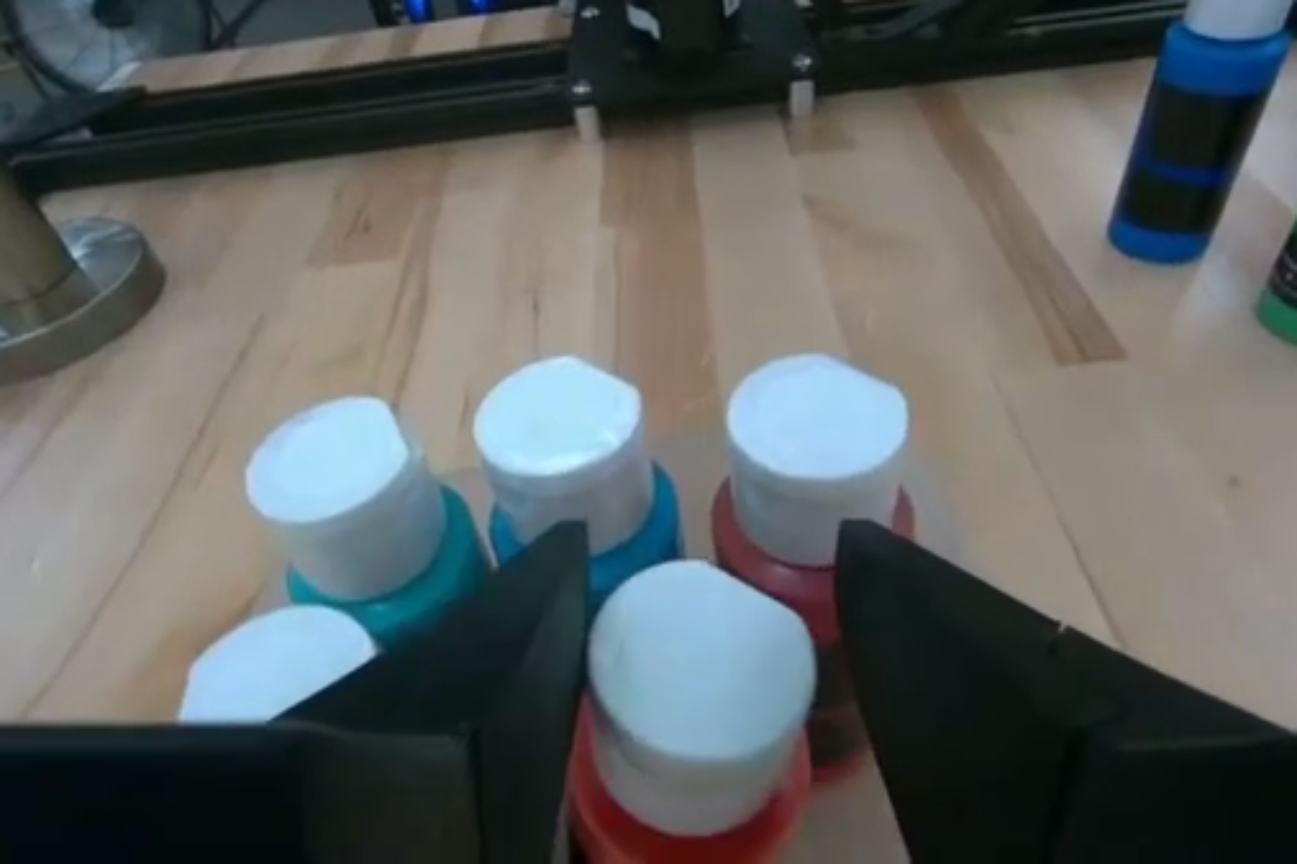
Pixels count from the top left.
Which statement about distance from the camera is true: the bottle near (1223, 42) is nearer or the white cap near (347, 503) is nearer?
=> the white cap is nearer
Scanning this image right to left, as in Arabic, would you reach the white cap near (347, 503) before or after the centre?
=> after
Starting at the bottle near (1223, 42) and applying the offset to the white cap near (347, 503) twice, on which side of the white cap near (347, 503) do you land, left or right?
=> left
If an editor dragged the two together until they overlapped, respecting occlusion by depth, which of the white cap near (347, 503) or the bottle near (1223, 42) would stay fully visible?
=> the white cap
